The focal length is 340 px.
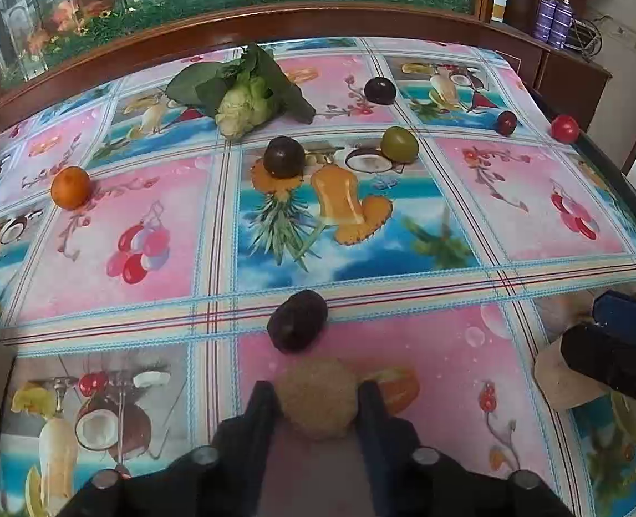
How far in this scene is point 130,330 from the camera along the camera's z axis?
14.1cm

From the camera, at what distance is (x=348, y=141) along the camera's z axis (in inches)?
9.40

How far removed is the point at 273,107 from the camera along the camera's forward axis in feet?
0.800

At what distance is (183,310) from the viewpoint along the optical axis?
0.484 feet

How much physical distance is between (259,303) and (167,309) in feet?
0.147

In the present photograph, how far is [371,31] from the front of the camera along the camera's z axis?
36.09 inches

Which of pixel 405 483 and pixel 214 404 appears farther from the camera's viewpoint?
pixel 214 404

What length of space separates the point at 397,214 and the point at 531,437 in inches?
5.27

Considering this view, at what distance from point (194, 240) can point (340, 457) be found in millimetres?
130

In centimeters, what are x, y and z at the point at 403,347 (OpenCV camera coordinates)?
(3.6, 3.7, 13.6)

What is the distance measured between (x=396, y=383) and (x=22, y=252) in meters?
0.261

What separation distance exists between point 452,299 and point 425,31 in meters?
1.144

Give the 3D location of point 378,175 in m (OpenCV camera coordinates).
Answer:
(0.038, -0.054, 0.212)

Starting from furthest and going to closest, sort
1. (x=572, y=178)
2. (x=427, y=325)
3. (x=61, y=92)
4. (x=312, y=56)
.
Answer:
(x=61, y=92), (x=312, y=56), (x=572, y=178), (x=427, y=325)

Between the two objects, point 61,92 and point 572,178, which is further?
point 61,92

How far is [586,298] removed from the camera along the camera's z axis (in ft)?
0.492

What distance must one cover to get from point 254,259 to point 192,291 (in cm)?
3.4

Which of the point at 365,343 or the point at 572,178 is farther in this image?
the point at 572,178

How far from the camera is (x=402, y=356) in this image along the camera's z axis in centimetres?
13.3

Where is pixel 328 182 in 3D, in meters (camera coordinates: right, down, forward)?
(0.006, -0.047, 0.206)

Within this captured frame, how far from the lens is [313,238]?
175 mm

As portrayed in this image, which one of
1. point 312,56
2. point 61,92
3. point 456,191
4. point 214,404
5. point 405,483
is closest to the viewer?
point 405,483

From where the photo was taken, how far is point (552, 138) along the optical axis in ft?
0.892
